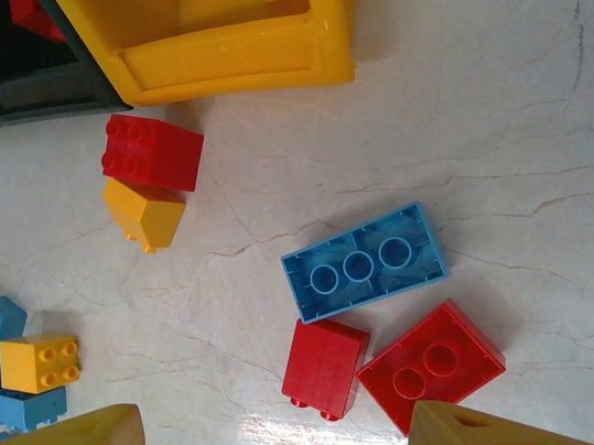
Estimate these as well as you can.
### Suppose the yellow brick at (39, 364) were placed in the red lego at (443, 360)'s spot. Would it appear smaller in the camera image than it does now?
no

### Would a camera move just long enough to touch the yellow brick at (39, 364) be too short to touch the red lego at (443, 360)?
no

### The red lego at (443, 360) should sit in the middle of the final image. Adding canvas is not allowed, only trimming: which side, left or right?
left

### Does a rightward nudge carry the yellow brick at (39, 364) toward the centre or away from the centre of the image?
toward the centre

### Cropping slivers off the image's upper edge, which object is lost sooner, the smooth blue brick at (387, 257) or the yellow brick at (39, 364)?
the smooth blue brick

